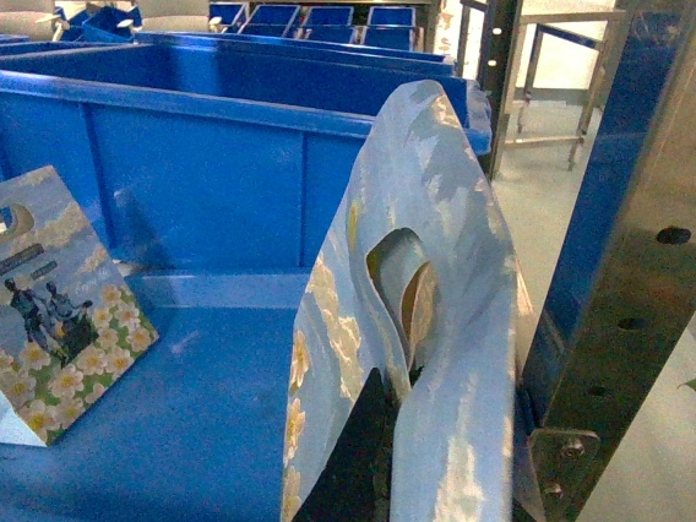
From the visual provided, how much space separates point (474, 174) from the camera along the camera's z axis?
7.9cm

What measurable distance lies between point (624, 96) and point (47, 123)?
1.409 ft

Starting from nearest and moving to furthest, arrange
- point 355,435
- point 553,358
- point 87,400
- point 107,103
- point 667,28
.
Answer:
point 355,435 < point 667,28 < point 553,358 < point 87,400 < point 107,103

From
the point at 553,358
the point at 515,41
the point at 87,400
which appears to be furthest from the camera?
the point at 515,41

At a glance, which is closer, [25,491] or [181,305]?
[25,491]

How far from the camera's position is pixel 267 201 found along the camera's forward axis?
16.23 inches

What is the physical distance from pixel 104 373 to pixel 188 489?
4.49 inches

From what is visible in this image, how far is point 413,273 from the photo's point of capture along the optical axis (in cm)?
9.2

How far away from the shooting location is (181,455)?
0.31 m

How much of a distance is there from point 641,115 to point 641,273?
70 millimetres

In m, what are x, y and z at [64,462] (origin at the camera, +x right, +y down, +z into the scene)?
(-0.173, 0.123, 0.297)

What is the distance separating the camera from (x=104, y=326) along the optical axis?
1.158 feet

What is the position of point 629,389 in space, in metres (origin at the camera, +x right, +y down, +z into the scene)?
(0.151, 0.069, 0.261)

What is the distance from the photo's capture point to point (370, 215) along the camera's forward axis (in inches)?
4.66

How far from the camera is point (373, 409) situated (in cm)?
7.9

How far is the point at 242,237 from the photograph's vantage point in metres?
0.43

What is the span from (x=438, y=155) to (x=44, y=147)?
0.45 metres

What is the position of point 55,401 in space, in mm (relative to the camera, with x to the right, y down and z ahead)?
(-186, 90, 312)

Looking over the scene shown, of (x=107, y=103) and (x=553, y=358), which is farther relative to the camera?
(x=107, y=103)

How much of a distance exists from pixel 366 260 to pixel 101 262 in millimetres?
299

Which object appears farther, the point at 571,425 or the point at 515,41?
the point at 515,41

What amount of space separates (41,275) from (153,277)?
0.13m

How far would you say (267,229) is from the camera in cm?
42.5
